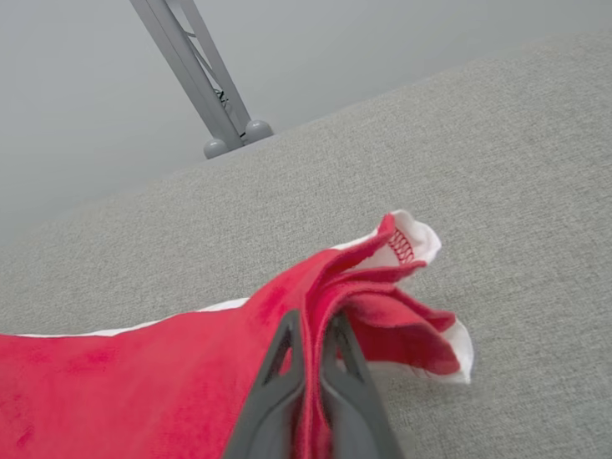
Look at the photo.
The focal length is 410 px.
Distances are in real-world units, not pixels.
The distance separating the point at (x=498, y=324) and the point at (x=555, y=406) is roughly 4.1 cm.
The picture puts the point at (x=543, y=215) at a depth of 21.6 cm.
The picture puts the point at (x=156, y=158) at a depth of 66.7 cm.
